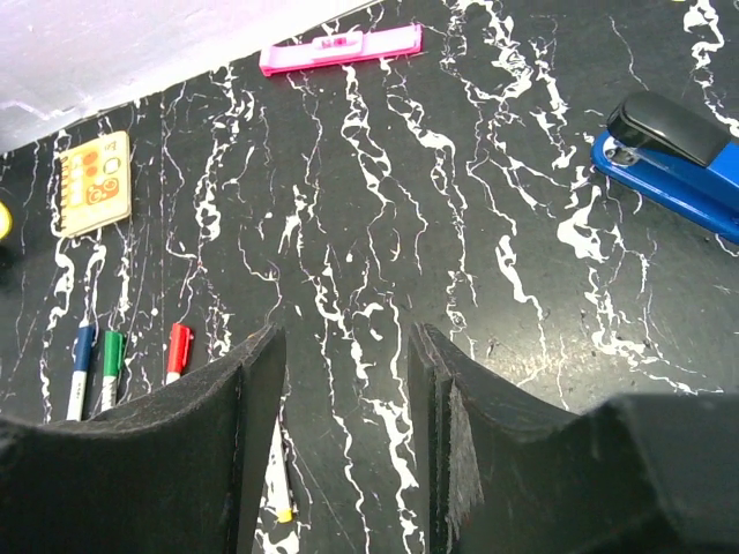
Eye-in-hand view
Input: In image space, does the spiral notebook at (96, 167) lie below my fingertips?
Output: Nope.
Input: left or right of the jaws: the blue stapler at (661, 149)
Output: Right, judging by the image.
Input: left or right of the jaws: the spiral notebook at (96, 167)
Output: Left, judging by the image.
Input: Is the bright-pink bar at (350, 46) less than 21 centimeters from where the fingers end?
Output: nope
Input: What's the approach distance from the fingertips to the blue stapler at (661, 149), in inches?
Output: Looks like 6.1 inches.
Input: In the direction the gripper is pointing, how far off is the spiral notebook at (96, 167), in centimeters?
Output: About 31.3 centimeters, forward only.
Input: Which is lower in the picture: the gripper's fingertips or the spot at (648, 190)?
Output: In the picture, the gripper's fingertips appear lower than the spot at (648, 190).
